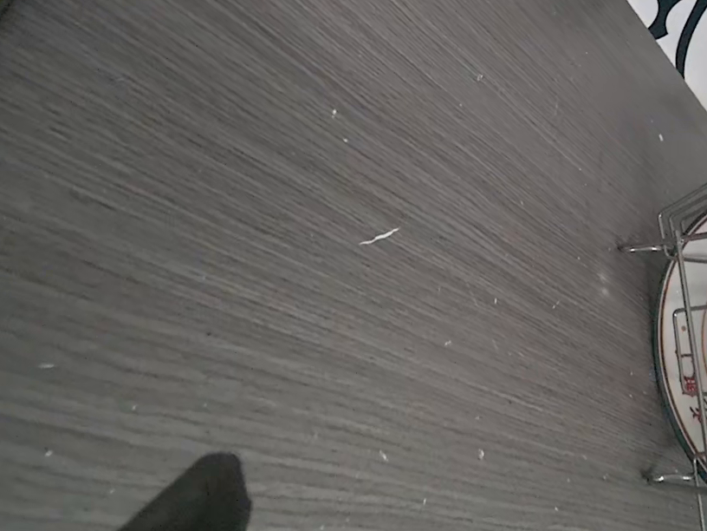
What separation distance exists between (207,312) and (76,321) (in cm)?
3.8

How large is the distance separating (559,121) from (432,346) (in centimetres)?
19.1

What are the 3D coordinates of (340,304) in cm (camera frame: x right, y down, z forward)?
(-0.3, 1.4, 26.0)

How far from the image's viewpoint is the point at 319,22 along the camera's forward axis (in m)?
0.267

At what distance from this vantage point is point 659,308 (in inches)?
16.21

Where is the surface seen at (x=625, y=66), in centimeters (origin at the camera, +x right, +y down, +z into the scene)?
(24.1, -16.5, 46.5)

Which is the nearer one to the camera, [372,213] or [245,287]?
[245,287]

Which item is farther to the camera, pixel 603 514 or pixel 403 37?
pixel 603 514

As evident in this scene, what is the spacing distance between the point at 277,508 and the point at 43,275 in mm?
106

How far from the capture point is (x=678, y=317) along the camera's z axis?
0.405 m

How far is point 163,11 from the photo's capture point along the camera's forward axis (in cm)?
22.7

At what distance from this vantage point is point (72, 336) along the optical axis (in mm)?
204

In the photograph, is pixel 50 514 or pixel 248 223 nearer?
pixel 50 514

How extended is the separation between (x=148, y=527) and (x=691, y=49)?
2.188ft

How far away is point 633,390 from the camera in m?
0.396

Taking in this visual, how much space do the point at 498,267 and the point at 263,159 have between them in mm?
147

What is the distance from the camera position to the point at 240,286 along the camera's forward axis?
0.770 feet

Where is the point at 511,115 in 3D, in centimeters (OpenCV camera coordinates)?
(9.9, -8.8, 34.9)

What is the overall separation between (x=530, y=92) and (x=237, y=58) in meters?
0.207

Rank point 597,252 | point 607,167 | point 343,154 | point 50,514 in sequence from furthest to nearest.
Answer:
point 607,167 → point 597,252 → point 343,154 → point 50,514

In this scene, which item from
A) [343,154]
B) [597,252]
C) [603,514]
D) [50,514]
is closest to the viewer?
[50,514]

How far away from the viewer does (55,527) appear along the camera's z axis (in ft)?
0.651

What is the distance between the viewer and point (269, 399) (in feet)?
0.777
